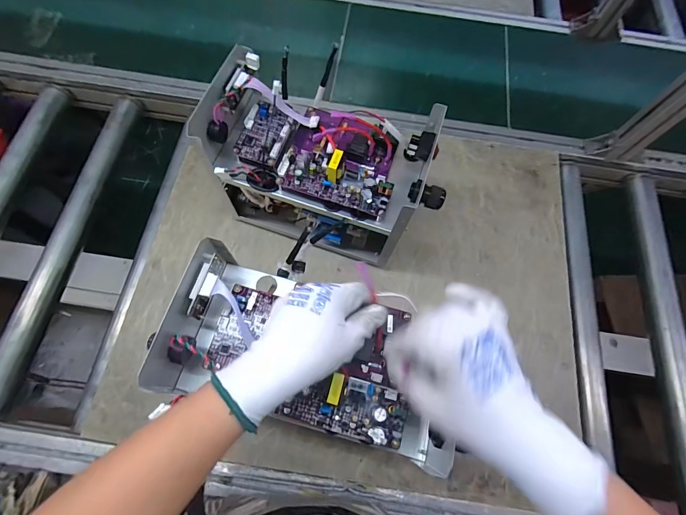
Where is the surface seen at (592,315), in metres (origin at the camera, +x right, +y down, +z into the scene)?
(0.418, 0.097, 0.582)

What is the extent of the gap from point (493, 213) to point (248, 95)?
1.496 ft

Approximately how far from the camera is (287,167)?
444mm

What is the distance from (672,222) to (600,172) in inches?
8.05

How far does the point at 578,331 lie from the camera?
1.899 ft

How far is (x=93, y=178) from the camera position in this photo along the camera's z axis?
647 mm

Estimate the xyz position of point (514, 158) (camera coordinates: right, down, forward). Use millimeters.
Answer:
(331, -191, 672)

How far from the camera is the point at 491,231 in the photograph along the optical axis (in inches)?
24.36

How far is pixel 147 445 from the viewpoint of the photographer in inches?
9.12

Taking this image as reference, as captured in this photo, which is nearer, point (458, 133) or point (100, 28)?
point (458, 133)

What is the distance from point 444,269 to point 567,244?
247 millimetres

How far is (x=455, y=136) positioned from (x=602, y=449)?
0.58 metres

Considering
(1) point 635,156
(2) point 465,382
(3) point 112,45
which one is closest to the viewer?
(2) point 465,382

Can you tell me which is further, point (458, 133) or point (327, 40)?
point (327, 40)

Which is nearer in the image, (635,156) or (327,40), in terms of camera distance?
(635,156)

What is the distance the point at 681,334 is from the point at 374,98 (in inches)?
27.32

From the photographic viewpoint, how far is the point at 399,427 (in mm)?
344

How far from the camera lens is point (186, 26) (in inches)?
31.32

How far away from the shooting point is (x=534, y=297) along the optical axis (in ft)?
1.89

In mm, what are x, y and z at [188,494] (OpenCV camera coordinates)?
(-109, 167, 245)

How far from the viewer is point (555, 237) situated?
0.61 m

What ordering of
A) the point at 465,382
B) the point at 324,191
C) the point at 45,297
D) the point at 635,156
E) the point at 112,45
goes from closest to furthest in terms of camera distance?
1. the point at 465,382
2. the point at 324,191
3. the point at 45,297
4. the point at 635,156
5. the point at 112,45

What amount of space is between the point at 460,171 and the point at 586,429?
0.47 m
